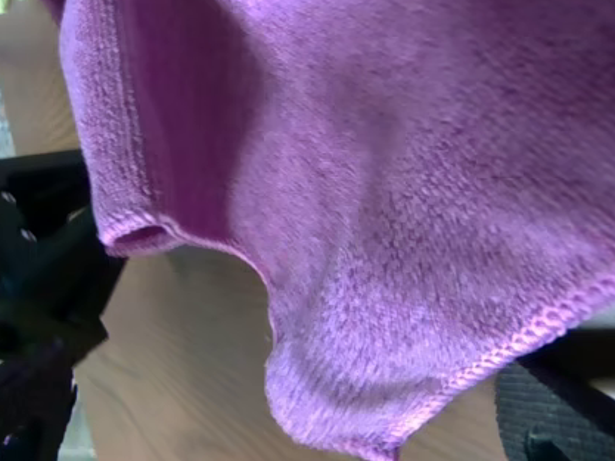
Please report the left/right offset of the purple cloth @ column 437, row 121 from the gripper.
right 3.0 cm

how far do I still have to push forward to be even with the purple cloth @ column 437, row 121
2.0 cm

